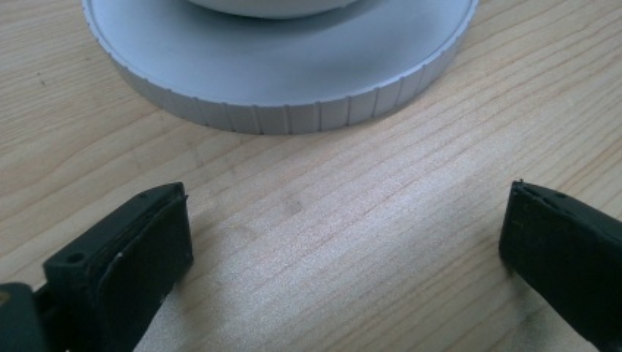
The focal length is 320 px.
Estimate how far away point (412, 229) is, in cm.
10.8
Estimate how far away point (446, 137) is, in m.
0.123
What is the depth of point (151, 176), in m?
0.116
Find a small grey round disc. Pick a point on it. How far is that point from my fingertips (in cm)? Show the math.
Where the fingertips would meet: at (338, 197), depth ≈ 11.4 cm
Small grey round disc: at (311, 74), depth ≈ 11.5 cm
Forward = object depth - fingertip depth = 11.5 - 11.4 = 0.1 cm
Right of the fingertips ≈ -0.9 cm
Down from the fingertips ≈ -4.4 cm
Straight-line distance = √(forward² + right² + down²) = √(0.1² + (-0.9)² + (-4.4)²) = 4.5 cm
